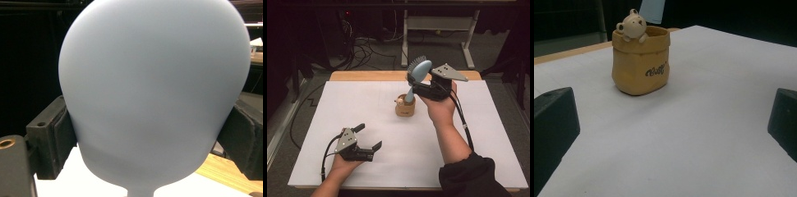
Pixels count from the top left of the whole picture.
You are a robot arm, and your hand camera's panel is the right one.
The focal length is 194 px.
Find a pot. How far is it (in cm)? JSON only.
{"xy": [640, 62], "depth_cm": 24.1}
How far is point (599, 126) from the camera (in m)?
0.214
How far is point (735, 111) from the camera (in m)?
0.246
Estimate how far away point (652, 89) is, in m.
0.270
